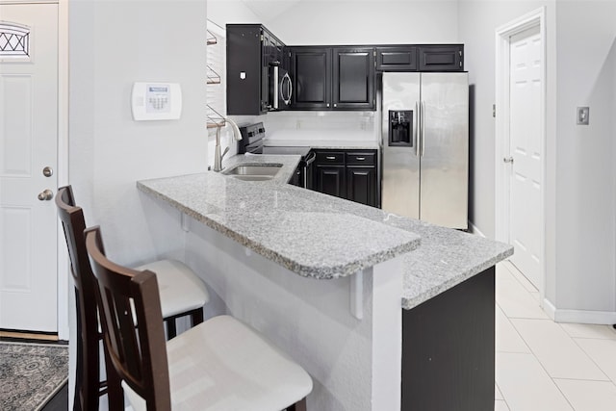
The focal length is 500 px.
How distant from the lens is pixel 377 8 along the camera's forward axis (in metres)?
6.03

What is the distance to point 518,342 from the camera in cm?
288

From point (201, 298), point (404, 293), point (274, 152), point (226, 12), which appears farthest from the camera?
point (274, 152)

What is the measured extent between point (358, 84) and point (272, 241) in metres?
5.04

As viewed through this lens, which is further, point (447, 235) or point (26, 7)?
point (26, 7)

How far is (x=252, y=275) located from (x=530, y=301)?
2628 mm

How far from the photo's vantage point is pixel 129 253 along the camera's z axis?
75.9 inches

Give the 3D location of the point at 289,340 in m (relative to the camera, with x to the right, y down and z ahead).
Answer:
(-0.05, 0.38, 1.41)

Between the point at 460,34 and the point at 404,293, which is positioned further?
the point at 460,34

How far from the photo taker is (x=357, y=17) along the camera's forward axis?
6070 mm

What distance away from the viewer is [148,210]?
1975 mm

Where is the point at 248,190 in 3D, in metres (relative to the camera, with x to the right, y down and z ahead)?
(-0.21, -0.06, 1.79)

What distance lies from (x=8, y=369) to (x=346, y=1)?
5.24m

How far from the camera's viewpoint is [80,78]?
68.9 inches

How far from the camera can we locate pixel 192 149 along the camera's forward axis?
6.97 ft

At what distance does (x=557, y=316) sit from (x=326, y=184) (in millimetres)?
3037

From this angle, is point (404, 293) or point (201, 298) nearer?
point (404, 293)

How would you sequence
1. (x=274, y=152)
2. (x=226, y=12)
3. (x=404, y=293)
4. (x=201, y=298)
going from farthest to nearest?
1. (x=274, y=152)
2. (x=226, y=12)
3. (x=201, y=298)
4. (x=404, y=293)

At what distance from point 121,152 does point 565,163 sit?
259cm

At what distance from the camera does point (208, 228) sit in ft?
6.17

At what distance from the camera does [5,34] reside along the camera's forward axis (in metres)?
2.72

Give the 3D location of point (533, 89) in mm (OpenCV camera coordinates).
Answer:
(1728, -884, 3818)

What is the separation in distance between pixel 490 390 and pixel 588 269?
6.48 ft
